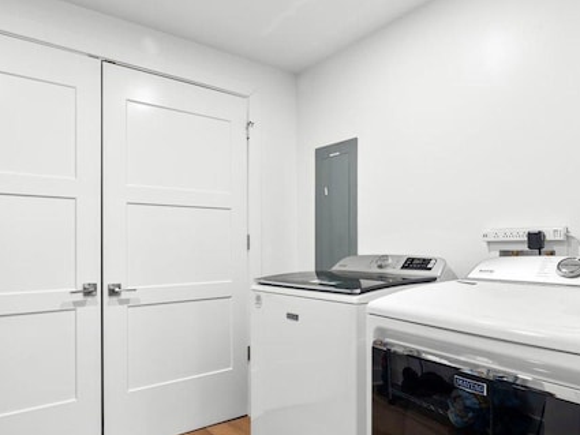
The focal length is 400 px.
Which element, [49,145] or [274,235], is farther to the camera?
[274,235]

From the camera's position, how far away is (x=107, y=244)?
2.18m

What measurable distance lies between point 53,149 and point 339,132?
1642 millimetres

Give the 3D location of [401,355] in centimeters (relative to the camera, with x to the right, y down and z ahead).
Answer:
(34, 42, 120)

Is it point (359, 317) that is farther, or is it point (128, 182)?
point (128, 182)

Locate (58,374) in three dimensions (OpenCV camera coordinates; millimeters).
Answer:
(-1194, 809, 1999)

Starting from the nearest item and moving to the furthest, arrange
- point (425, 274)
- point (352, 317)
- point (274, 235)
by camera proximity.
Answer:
point (352, 317), point (425, 274), point (274, 235)

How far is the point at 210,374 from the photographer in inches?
98.1

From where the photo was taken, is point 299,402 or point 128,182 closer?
point 299,402

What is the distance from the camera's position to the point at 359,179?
2495mm

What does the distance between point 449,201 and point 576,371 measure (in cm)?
125

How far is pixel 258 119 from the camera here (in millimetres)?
2830

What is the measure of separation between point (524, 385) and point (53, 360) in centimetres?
209

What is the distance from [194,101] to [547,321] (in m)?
2.22

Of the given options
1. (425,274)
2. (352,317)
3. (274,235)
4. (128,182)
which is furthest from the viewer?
(274,235)

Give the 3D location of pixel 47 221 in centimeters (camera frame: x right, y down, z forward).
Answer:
(-123, 2, 203)

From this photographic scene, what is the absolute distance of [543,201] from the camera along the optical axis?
1677mm

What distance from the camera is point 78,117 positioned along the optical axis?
2149mm

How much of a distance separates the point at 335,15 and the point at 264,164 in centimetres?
100

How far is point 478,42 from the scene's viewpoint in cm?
194

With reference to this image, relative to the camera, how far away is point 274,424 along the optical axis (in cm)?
170

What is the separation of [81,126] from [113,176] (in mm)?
299

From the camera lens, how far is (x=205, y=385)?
246 cm
